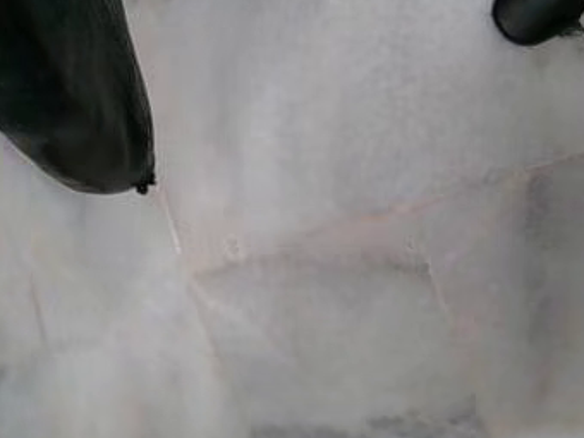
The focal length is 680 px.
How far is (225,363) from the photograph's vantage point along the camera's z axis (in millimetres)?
735

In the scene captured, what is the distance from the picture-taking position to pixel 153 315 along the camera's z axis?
751 mm

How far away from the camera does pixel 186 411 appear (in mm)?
758

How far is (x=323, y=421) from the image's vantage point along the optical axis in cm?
71.3

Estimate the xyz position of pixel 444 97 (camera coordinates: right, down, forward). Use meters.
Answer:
(0.141, -0.114, 0.629)

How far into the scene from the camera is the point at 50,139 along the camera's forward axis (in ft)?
0.255

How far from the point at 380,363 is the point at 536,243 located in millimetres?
196

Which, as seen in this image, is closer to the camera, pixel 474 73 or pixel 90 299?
pixel 474 73

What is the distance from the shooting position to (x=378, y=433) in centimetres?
69.7

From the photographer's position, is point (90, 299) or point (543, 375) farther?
point (90, 299)

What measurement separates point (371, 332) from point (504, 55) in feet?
0.965

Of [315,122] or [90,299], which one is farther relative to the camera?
[90,299]

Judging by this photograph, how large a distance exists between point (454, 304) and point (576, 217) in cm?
14.2

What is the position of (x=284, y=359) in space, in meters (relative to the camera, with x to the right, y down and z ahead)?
(-0.008, 0.145, 0.715)

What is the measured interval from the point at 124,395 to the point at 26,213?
0.742 feet

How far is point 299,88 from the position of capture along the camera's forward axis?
667mm

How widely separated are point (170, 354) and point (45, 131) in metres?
0.702

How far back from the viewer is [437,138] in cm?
63.7

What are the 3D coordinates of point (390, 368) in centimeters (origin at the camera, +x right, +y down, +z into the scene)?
(9.9, 15.0, 68.4)

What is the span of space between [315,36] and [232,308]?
0.287 metres

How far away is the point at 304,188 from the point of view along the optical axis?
2.238 feet
